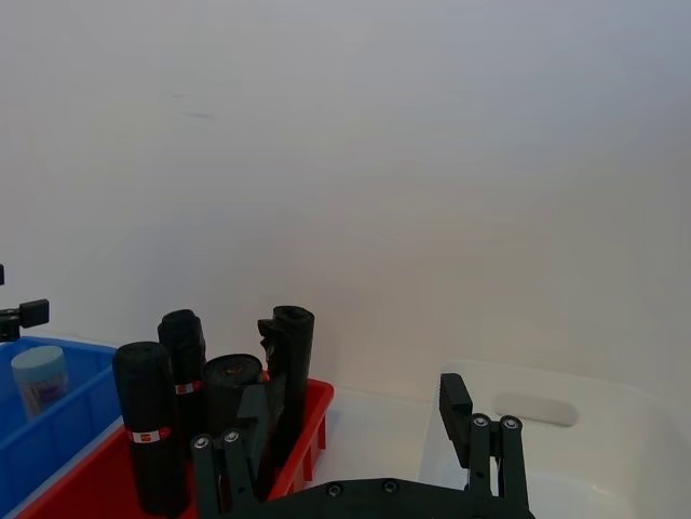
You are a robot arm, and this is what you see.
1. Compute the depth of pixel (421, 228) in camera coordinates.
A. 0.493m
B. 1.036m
A
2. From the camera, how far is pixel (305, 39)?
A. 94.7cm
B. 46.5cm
B
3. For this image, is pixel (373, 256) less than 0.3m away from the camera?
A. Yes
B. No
B
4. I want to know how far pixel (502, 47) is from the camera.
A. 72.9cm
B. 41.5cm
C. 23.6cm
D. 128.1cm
B
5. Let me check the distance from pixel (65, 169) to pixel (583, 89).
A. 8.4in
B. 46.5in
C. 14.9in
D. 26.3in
D
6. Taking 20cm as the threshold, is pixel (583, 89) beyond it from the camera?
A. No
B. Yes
B
